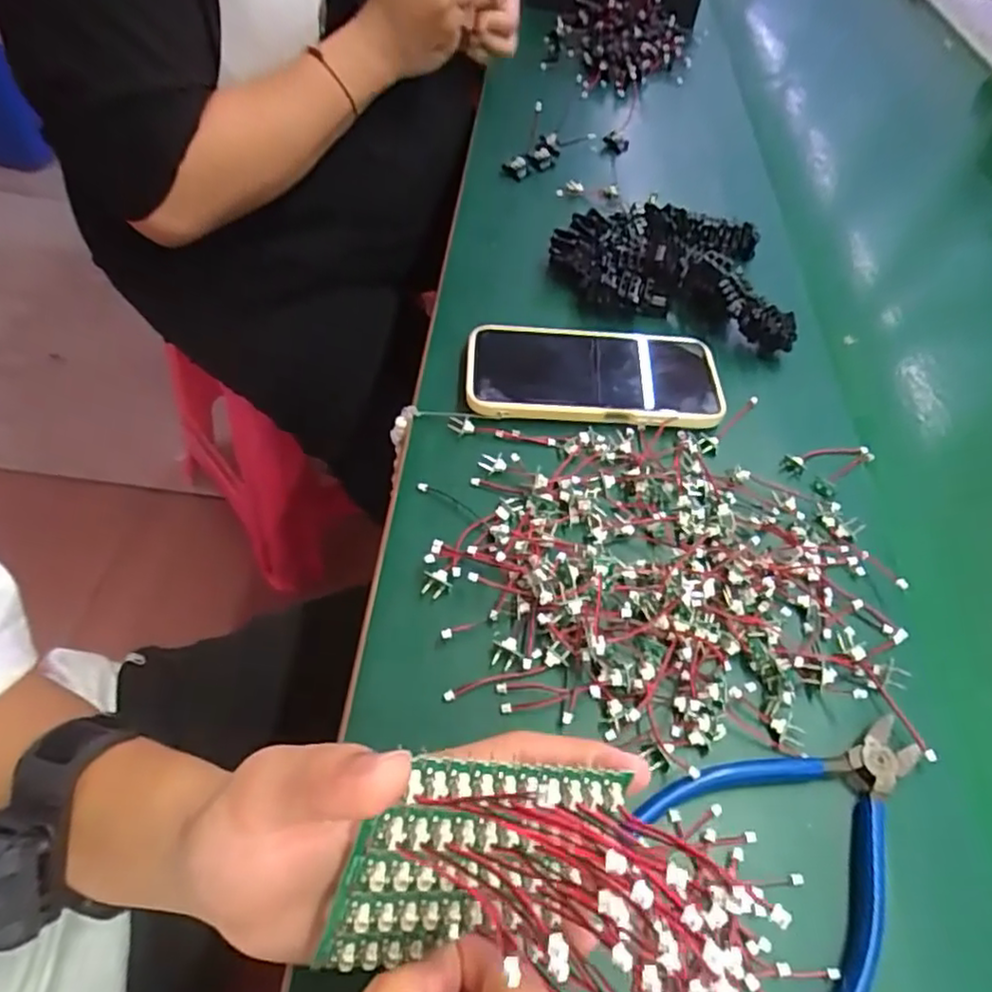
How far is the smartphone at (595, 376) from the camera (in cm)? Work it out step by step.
Edges: (463, 370), (721, 384)
True size across the line of sight ≈ 17.3 cm
Size in the image = √((721 - 463)² + (384 - 370)²) = 258 px
Focal length ≈ 660 px
Depth = focal length × true size / size in the image = 660 × 17.3 / 258 = 44.3 cm
